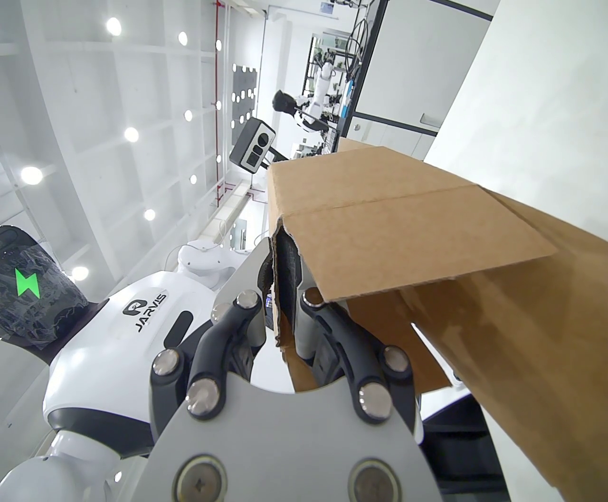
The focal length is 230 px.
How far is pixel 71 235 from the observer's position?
10.363ft

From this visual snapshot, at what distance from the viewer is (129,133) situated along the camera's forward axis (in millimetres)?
3589

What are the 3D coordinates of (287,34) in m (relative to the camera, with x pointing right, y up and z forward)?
(-0.164, 4.790, 4.904)

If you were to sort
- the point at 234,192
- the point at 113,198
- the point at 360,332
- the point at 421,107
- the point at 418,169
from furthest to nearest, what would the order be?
1. the point at 234,192
2. the point at 113,198
3. the point at 421,107
4. the point at 418,169
5. the point at 360,332

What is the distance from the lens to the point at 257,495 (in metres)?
0.042

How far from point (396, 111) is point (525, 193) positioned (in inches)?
24.50

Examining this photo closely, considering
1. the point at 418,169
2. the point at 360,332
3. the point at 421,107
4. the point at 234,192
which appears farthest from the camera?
the point at 234,192

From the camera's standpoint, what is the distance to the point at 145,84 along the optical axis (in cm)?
368.6

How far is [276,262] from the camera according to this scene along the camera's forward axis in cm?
11.4

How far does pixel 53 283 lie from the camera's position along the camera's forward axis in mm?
387

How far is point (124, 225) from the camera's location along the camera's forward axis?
12.468ft

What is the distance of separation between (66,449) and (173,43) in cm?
582.7

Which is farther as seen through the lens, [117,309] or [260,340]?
[117,309]

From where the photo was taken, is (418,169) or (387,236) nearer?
(387,236)

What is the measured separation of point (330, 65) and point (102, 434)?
2.217 m

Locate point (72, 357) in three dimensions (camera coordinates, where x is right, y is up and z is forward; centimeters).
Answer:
(-33.0, -16.7, 31.9)

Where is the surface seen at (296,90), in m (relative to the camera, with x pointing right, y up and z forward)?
(0.034, 3.808, 5.458)

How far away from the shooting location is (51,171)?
2.713 metres

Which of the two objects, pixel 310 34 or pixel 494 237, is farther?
pixel 310 34

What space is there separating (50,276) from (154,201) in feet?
15.230

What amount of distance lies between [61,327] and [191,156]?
5567 mm

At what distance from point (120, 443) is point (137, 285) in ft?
0.781

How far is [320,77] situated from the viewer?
5.673 feet
